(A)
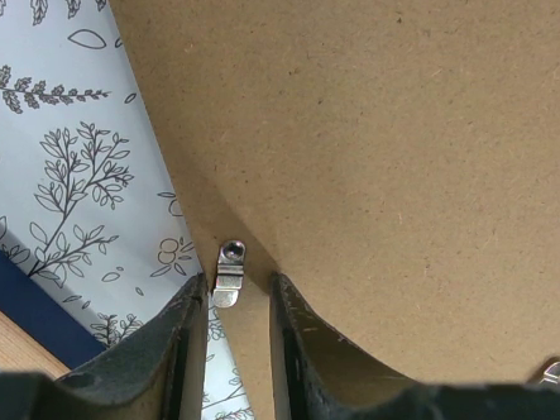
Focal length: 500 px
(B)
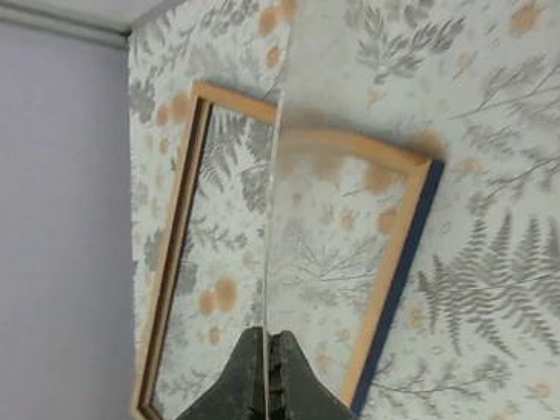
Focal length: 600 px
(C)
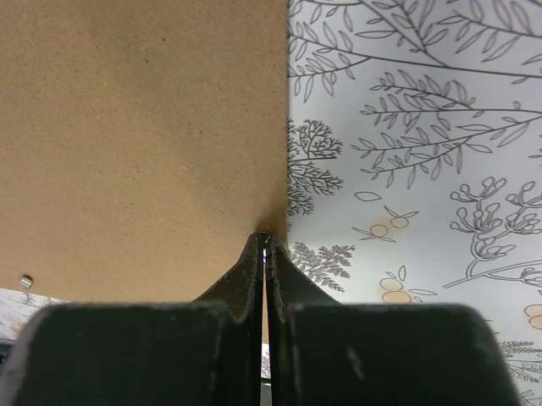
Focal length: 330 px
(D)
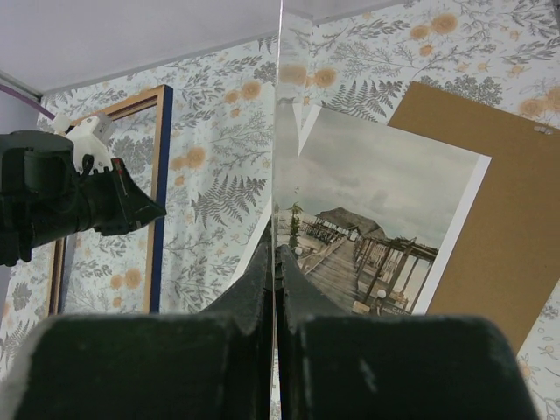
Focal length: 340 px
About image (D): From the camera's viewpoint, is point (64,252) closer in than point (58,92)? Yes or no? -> yes
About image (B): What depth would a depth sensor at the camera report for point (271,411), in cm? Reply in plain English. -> 9.2 cm from the camera.
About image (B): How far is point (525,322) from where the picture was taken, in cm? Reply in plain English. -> 39.9 cm, roughly.
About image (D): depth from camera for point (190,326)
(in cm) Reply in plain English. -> Close to 3.4 cm.
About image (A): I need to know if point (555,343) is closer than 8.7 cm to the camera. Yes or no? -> no
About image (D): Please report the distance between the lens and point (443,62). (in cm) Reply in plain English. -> 56.1 cm or so.
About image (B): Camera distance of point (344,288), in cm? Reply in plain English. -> Depth: 52.4 cm.
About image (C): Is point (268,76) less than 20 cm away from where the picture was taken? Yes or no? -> yes
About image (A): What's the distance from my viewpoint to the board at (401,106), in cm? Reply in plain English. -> 13.1 cm from the camera.
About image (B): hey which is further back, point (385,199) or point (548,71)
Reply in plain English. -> The farther one is point (385,199).
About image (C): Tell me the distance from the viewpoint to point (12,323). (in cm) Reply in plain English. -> 40.2 cm.
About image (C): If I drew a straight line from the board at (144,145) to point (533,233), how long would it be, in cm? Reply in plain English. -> They're about 14.6 cm apart.
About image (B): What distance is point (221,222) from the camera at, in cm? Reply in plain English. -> Roughly 66.8 cm.
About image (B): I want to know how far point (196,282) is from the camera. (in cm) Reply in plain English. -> Close to 70.1 cm.
